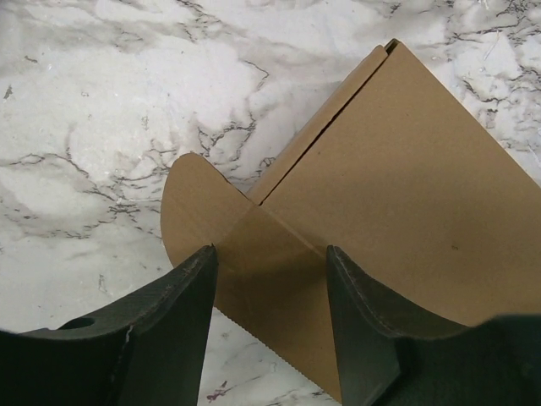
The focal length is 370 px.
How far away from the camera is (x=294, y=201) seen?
0.148 metres

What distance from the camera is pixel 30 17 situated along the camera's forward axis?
0.599ft

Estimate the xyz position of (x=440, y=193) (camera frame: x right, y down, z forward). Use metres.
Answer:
(0.075, -0.004, 0.156)

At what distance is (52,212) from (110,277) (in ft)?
0.141

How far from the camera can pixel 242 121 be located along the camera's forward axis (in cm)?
19.7

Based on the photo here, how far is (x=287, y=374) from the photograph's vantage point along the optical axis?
0.683ft

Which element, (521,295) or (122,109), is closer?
(521,295)

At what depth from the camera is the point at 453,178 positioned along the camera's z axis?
0.515 feet

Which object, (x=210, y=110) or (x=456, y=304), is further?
(x=210, y=110)

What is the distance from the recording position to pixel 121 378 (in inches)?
2.49

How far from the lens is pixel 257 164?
0.200 metres

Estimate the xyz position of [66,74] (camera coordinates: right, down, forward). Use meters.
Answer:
(-0.101, -0.064, 0.186)

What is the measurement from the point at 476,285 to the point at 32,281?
216mm

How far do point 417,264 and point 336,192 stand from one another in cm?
4.9

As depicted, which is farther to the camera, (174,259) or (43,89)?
(43,89)

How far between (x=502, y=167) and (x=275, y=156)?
11.1 centimetres

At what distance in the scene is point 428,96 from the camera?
15.4cm
